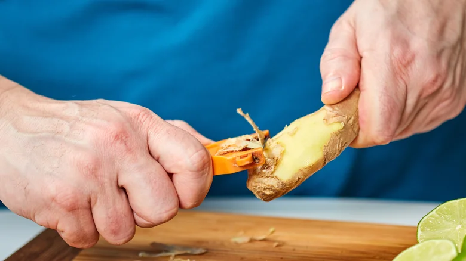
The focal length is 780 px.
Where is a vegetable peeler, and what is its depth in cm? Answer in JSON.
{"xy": [236, 157], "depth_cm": 53.7}
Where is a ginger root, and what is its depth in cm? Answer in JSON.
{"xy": [305, 148], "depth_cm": 57.3}
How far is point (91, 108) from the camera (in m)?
0.538
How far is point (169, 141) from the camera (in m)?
0.530
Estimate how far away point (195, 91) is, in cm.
71.4
